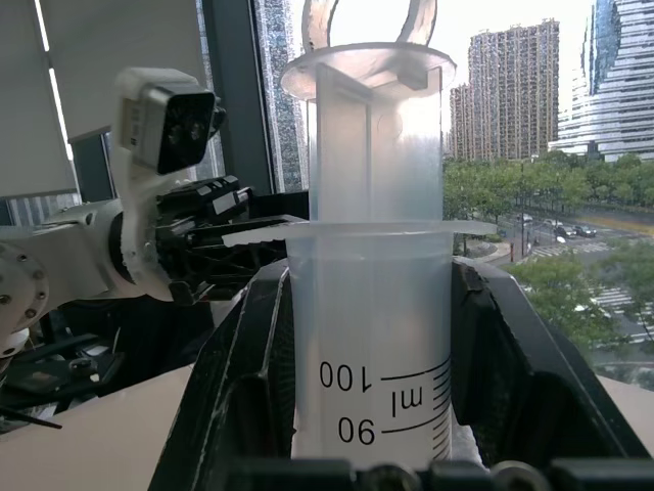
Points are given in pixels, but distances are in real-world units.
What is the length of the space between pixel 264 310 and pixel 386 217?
3.0cm

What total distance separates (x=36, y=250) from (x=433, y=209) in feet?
0.716

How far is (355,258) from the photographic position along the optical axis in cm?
7.6

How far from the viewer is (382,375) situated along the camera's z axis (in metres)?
0.076

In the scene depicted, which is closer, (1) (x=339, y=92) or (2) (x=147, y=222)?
(1) (x=339, y=92)

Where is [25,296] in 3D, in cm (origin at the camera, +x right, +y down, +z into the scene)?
(-15.4, 2.6, 20.5)

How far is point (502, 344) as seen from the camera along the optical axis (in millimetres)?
65

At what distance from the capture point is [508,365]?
2.47 inches

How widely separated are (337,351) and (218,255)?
0.411 ft

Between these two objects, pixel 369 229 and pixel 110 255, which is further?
pixel 110 255

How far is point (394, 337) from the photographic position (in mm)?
75

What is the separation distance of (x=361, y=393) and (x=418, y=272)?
1.01 inches

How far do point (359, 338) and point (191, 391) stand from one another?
3.1cm

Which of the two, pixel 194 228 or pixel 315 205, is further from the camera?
pixel 194 228

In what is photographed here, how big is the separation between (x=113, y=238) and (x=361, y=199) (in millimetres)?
187

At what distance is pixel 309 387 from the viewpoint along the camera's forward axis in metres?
0.081

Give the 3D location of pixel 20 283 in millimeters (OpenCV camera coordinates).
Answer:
(-154, 20, 204)

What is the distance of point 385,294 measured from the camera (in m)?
0.075

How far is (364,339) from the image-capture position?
76mm

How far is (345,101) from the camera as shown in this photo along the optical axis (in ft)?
0.254

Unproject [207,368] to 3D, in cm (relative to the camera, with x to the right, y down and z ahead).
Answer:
(-1.7, 1.9, 6.2)
